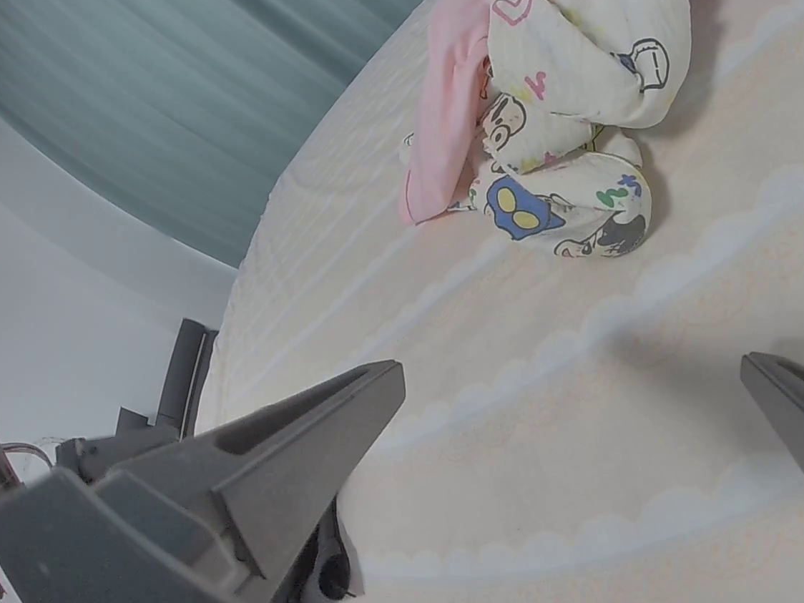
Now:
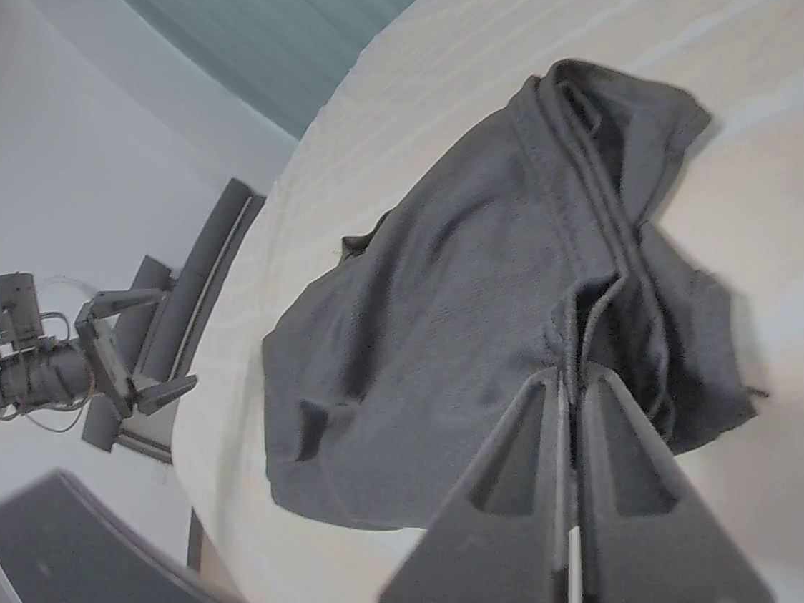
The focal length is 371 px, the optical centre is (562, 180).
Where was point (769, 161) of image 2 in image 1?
[367, 483]
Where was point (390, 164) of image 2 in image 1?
[267, 381]
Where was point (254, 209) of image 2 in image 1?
[210, 346]
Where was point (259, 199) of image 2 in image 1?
[212, 335]
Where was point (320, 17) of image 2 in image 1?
[230, 156]
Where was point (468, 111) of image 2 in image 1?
[294, 356]
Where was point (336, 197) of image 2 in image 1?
[246, 394]
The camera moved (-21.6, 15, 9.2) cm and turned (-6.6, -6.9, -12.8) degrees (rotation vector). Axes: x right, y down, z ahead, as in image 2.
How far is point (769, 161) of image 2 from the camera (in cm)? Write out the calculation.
In image 1: (367, 483)
Lens distortion: too large to triangulate
Depth ≈ 12.5 cm
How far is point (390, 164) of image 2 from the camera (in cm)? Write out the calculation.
In image 1: (267, 381)
Lens distortion: too large to triangulate
Depth ≈ 35.8 cm
